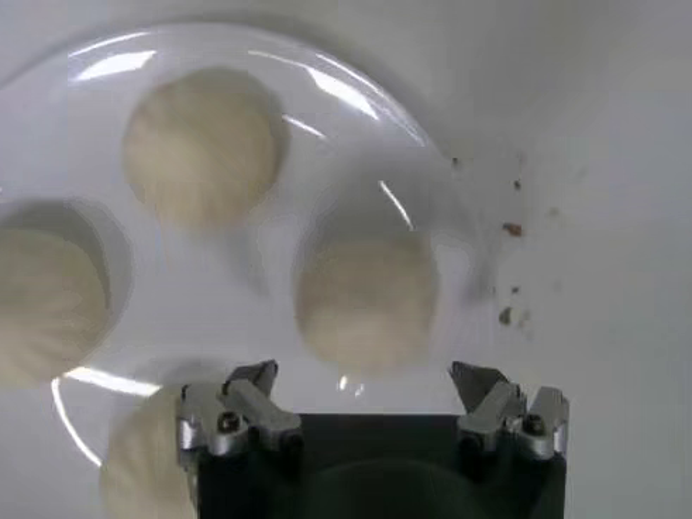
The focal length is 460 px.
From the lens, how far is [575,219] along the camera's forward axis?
1.008 ft

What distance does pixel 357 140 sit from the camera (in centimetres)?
27.1

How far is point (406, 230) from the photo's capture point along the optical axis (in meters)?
0.283

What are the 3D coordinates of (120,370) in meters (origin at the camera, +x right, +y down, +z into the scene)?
(-0.130, 0.064, 0.264)

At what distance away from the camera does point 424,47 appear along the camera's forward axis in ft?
0.963

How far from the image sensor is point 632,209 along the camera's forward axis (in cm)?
31.3

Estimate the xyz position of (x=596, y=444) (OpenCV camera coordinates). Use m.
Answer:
(0.168, 0.124, 0.308)

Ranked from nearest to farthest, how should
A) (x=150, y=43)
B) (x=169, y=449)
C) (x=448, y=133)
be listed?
(x=169, y=449) < (x=150, y=43) < (x=448, y=133)

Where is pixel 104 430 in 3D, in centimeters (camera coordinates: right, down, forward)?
(-13.9, 9.8, 26.3)

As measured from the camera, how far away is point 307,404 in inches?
10.97

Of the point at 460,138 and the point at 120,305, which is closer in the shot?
the point at 120,305

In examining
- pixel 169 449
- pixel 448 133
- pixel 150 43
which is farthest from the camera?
pixel 448 133

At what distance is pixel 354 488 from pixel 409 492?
0.015 metres

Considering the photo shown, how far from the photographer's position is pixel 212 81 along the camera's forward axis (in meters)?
0.257

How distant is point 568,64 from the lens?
0.308 meters

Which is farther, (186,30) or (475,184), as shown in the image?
(475,184)

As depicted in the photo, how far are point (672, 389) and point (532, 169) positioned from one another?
18.1 centimetres

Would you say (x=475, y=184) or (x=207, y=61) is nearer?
(x=207, y=61)

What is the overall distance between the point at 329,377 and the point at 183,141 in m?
0.157

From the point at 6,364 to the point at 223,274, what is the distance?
114 millimetres

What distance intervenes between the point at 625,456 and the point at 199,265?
30.7 centimetres

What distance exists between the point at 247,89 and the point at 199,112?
32mm

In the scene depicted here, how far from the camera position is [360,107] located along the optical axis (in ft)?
0.862
